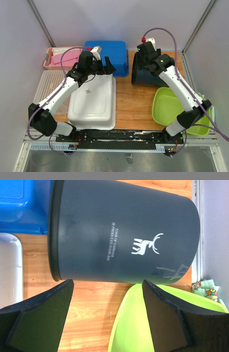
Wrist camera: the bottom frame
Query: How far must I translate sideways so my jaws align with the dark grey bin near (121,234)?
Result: Right: 2.0 cm
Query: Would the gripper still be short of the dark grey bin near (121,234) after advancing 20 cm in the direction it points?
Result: No
